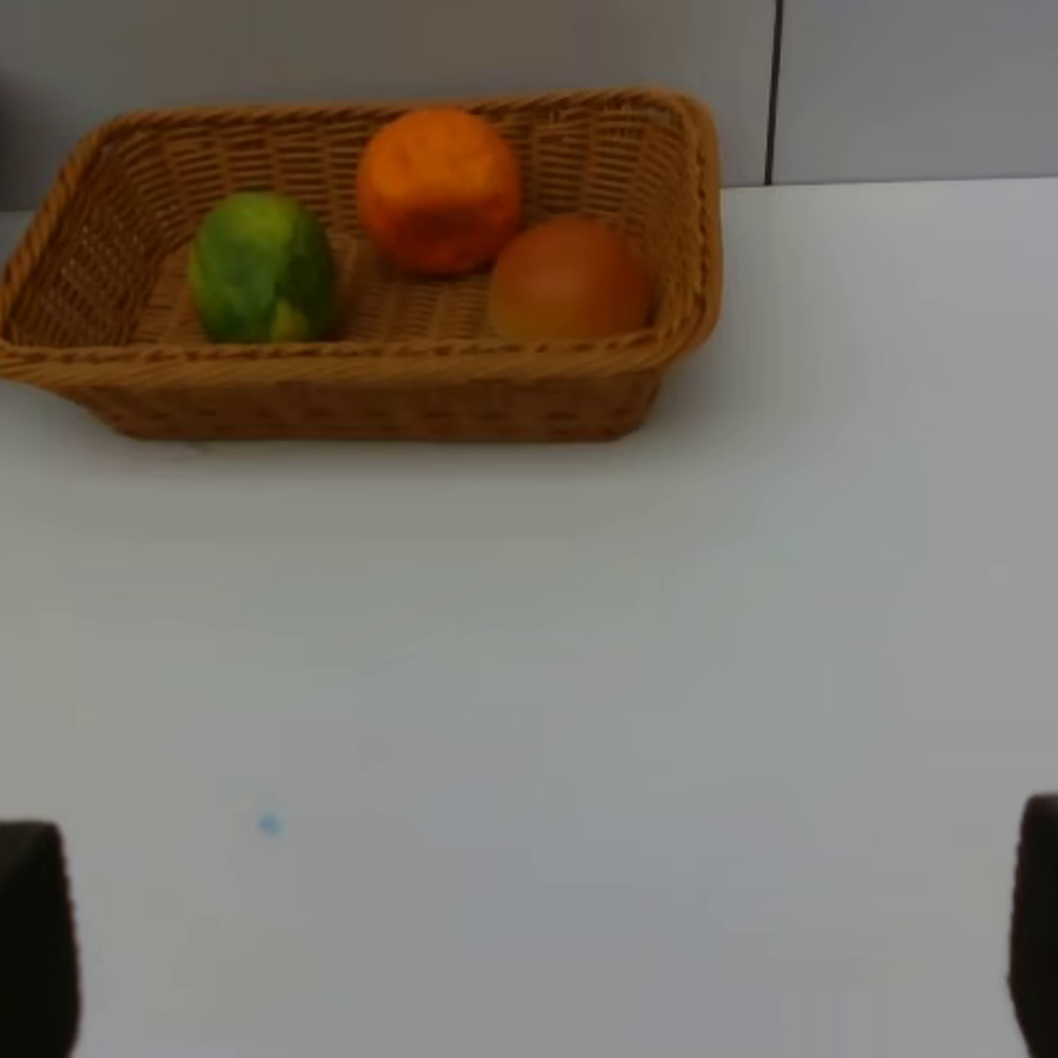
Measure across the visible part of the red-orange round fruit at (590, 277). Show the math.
Real size ≈ 6.4 cm
Edges: (492, 277), (646, 277)
Size in the image = 646 - 492 = 154 px
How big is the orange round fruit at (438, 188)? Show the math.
Real size ≈ 7.1 cm
Edges: (438, 109), (438, 274)
Size in the image = 274 - 109 = 165 px
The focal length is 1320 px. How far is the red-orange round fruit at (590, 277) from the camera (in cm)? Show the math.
Distance = focal length · real size / size in the image = 1320 · 6.4 / 154 = 54.9 cm
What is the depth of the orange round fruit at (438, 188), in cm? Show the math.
Distance = focal length · real size / size in the image = 1320 · 7.1 / 165 = 56.8 cm
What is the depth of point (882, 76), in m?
0.598
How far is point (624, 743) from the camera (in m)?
0.444
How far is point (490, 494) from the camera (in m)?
0.527
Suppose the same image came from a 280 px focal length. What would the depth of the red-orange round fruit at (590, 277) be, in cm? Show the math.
Distance = focal length · real size / size in the image = 280 · 6.4 / 154 = 11.6 cm
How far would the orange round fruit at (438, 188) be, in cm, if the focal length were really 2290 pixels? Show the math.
Distance = focal length · real size / size in the image = 2290 · 7.1 / 165 = 98.5 cm
